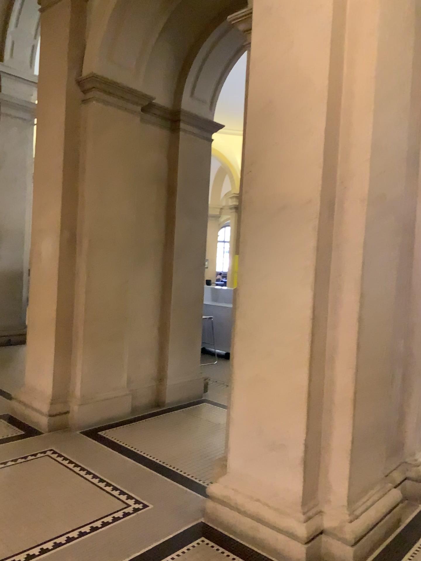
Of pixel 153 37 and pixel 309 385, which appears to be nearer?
pixel 309 385

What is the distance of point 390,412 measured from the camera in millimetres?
3217

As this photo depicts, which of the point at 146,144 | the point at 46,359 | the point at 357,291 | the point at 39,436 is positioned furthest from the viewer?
the point at 146,144

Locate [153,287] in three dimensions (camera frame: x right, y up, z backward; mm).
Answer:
(-598, -136, -4996)

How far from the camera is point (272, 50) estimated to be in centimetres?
275

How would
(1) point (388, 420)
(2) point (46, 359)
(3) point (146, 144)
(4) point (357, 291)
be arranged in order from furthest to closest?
(3) point (146, 144) > (2) point (46, 359) > (1) point (388, 420) > (4) point (357, 291)

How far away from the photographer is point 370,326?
270 cm

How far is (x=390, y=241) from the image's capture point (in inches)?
112

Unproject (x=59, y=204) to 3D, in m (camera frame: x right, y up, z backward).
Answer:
(-1.39, 0.65, -4.33)

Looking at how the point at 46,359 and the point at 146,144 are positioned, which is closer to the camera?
the point at 46,359

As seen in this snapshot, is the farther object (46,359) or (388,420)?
(46,359)

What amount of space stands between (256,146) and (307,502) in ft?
6.72

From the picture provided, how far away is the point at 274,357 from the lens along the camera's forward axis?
269cm

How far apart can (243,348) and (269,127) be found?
4.34ft

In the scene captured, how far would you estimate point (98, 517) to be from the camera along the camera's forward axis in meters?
2.84

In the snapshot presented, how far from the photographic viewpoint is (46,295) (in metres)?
4.34

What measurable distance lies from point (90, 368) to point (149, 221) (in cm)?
162

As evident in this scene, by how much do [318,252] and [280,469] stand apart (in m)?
1.23

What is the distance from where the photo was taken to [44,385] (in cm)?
433

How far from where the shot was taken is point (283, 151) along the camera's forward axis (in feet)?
8.78

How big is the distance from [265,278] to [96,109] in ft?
8.63

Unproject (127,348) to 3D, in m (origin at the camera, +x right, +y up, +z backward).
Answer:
(-0.83, -0.75, -4.73)

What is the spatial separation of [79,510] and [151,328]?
2248 mm
